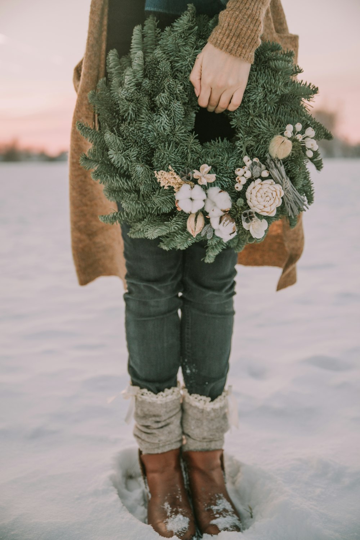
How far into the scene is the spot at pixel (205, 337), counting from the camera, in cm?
97.1 cm
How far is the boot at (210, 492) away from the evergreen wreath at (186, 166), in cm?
66.5 cm
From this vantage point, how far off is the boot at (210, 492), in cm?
93.8 cm
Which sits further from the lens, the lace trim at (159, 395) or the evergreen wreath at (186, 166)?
the lace trim
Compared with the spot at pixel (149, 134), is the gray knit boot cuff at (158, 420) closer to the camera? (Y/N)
N
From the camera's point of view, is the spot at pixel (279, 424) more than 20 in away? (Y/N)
Y
